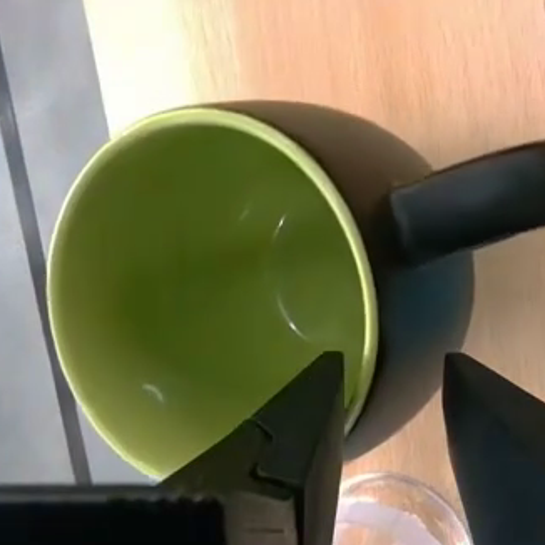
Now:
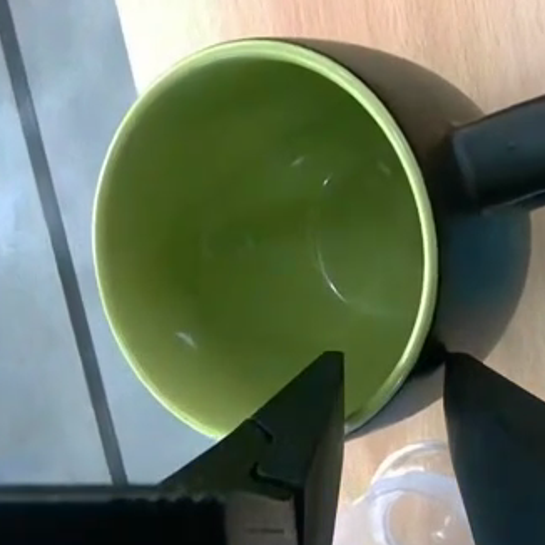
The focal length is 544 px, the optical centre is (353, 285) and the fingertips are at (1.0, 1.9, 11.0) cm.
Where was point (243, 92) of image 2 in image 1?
[197, 152]
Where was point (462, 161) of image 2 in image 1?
[399, 218]
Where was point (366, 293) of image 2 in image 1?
[323, 331]
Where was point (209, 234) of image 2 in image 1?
[166, 278]
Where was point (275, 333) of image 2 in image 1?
[232, 368]
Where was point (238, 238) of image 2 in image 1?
[194, 280]
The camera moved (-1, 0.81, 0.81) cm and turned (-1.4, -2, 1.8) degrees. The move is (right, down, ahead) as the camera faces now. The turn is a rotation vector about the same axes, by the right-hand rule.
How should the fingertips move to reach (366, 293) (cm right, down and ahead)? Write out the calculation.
Match in image 1: (323, 331)
Lens distortion: small
Corrected for the turn = (323, 331) rotated by (1.4, 2, -1.8) degrees = (343, 318)
Disparity in y = 318 - 293 = 25 px
Pixels from centre = 318 - 285 = 33 px
Depth = (focal length · move down - pixels from centre · move ahead) / disparity = (544 · 0.81 - 33 · 0.81) / 25 = (440.64 - 26.73) / 25 = 413.91 / 25 = 16.6 cm
Right of the camera = (x - centre x) · depth / focal length = (366 - 353) · 16.6 / 544 = 0.4 cm
Down from the camera = (y - centre y) · depth / focal length = (293 - 285) · 16.6 / 544 = 0.2 cm
From the fingertips = (right, down, depth) - fingertips = (0.4, 0.2, 16.6) - (1.0, 1.9, 11.0) = (-0.6, -1.7, 5.6) cm
Between the fingers? no
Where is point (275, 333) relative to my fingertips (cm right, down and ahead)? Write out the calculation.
Match in image 1: (232, 368)
Lens distortion: small
Corrected for the turn = (232, 368) rotated by (1.4, 2, -1.8) degrees = (255, 357)
Disparity in y = 357 - 333 = 24 px
Pixels from centre = 357 - 285 = 72 px
Depth = (focal length · move down - pixels from centre · move ahead) / disparity = (544 · 0.81 - 72 · 0.81) / 24 = (440.64 - 58.32) / 24 = 382.32 / 24 = 15.9 cm
Right of the camera = (x - centre x) · depth / focal length = (275 - 353) · 15.9 / 544 = -2.3 cm
Down from the camera = (y - centre y) · depth / focal length = (333 - 285) · 15.9 / 544 = 1.4 cm
From the fingertips = (right, down, depth) - fingertips = (-2.3, 1.4, 15.9) - (1.0, 1.9, 11.0) = (-3.3, -0.5, 4.9) cm
Between the fingers? no
